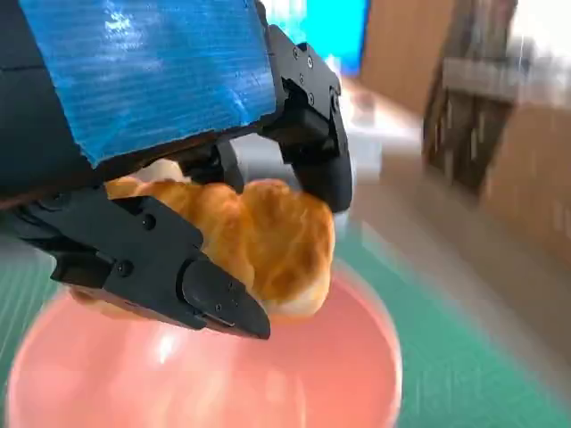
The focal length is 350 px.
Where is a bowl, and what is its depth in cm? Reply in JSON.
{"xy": [90, 370], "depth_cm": 19.2}
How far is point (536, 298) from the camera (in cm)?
175.3
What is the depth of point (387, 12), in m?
3.16
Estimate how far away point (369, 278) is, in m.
0.41
